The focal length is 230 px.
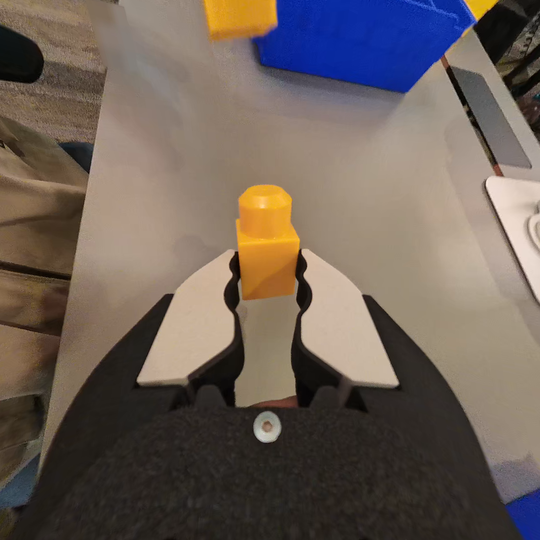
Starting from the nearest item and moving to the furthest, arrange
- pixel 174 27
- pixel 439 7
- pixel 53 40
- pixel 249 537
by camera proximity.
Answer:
pixel 249 537
pixel 174 27
pixel 439 7
pixel 53 40

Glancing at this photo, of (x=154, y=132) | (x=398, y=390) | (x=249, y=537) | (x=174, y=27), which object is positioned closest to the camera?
(x=249, y=537)

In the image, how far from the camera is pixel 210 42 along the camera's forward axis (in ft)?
1.03

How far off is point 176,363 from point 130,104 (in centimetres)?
30.4

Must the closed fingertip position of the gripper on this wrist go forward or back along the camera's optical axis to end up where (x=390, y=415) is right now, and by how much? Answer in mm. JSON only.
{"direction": "back", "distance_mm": 89}

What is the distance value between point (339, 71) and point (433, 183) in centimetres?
22.2

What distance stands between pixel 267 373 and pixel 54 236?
10.56 inches

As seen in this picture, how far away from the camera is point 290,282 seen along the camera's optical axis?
0.13 metres

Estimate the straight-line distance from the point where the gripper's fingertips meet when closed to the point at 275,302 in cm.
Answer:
8.5

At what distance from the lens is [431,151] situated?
14.21 inches

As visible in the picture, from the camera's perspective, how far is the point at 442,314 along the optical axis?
0.26 metres

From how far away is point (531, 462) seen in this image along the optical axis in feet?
0.75

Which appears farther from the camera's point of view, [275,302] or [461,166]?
[461,166]

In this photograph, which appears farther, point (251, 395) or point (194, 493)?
point (251, 395)

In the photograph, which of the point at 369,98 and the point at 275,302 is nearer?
the point at 275,302

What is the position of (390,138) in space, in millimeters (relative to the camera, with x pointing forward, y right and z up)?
(346, 184, 200)

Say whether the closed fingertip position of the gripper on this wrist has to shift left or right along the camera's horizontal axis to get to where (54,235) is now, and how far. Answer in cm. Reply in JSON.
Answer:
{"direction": "left", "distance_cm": 23.3}

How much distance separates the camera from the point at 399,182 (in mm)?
319

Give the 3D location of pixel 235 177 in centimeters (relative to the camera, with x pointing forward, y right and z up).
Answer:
(25.3, -3.9, 10.4)

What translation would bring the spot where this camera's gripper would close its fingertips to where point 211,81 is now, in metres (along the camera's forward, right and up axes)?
(0.147, -0.075, 0.233)

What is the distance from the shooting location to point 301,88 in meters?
0.33

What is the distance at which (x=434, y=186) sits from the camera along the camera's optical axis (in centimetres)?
33.5

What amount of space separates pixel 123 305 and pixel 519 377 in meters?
0.42

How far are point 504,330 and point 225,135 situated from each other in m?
0.41

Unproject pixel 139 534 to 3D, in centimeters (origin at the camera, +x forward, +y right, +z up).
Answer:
(3.6, -2.1, -4.2)

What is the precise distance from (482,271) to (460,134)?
0.27 m

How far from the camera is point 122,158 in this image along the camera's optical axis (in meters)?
0.23
